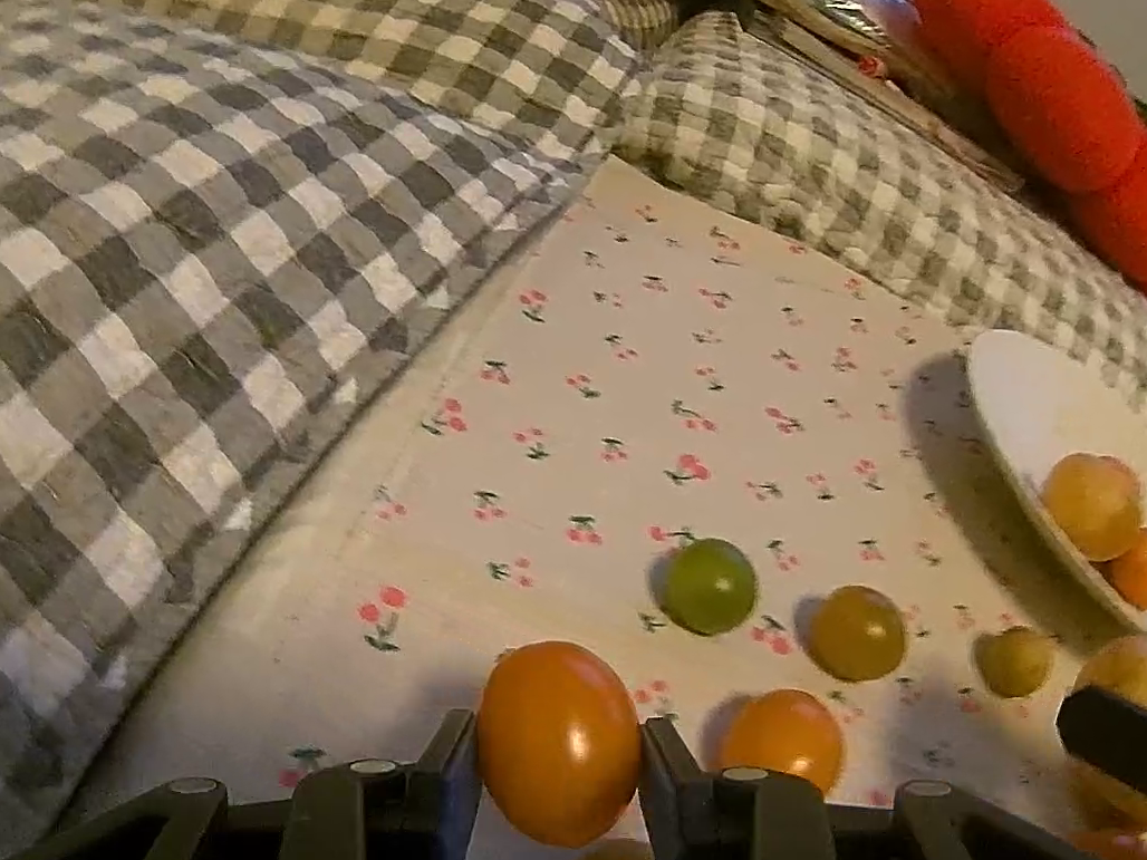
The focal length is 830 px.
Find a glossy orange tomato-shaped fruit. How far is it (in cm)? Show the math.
Pixel: (555, 717)
Endpoints: (558, 641), (558, 846)
Apparent size = 846 - 641 = 205 px
True size ~ 3.6 cm
Depth = focal length * true size / apparent size = 830 * 3.6 / 205 = 14.6 cm
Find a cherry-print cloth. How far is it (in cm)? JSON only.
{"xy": [672, 375], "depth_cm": 32.1}
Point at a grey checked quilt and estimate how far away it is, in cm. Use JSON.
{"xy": [728, 118], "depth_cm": 40.2}
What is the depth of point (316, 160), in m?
0.233
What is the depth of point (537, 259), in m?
0.334
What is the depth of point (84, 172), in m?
0.175
